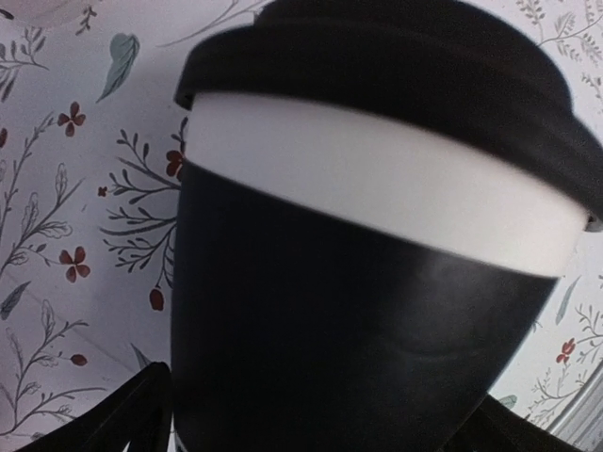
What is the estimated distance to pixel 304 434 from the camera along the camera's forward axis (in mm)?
48

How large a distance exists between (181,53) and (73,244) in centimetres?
8.1

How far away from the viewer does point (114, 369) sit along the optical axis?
10.6cm

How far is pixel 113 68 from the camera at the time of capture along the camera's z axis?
0.096 m

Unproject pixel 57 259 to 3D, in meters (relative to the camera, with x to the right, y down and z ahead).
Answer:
(-0.093, 0.015, 0.100)

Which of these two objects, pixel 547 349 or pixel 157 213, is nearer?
pixel 157 213

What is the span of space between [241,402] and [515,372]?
158mm

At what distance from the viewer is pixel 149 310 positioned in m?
0.106

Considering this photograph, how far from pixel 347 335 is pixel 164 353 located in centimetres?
9.4

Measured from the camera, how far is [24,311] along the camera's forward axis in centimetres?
9.9

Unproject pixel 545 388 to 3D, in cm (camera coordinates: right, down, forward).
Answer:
(15.2, 10.3, 13.9)

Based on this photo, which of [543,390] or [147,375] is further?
[543,390]

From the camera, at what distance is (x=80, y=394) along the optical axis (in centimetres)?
10.5

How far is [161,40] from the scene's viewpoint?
98 millimetres

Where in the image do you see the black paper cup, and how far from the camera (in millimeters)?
(358, 339), 42 millimeters

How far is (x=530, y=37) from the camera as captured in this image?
118mm

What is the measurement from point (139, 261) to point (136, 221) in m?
0.014

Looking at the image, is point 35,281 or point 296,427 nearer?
point 296,427

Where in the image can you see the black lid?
[396, 66]
